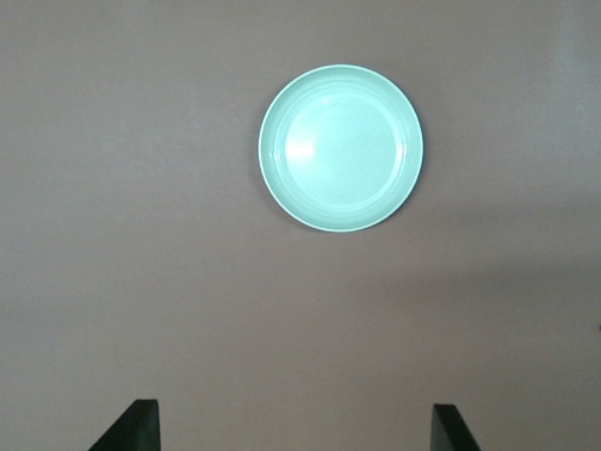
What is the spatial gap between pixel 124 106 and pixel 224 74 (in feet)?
0.443

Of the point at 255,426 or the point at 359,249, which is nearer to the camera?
the point at 359,249

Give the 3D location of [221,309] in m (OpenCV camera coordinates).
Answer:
(-0.106, 0.114, 0.625)

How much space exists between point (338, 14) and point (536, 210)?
1.141 ft

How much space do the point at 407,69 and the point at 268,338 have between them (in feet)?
1.277

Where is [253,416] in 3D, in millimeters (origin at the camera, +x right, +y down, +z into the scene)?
(-66, 269, 638)

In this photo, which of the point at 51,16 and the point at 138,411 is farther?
the point at 51,16

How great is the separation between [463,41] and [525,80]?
0.297 feet

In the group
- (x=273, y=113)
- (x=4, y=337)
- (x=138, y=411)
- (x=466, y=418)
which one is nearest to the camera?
(x=138, y=411)

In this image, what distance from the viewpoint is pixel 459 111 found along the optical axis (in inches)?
22.52

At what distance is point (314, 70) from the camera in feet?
1.825

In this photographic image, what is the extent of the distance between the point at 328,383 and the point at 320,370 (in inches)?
0.87

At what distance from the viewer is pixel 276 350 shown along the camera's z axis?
24.59 inches

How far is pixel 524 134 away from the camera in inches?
22.37

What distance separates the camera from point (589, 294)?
583 mm

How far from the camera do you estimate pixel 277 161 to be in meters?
0.583

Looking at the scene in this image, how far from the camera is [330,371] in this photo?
0.622 metres

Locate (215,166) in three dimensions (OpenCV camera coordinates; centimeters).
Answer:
(-10.9, -7.5, 60.4)

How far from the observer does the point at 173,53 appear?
23.38 inches

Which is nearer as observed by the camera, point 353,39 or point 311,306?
point 353,39

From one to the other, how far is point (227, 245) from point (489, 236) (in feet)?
1.122

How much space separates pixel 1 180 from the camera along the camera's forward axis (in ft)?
2.067

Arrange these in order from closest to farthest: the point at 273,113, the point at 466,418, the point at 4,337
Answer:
the point at 273,113
the point at 466,418
the point at 4,337
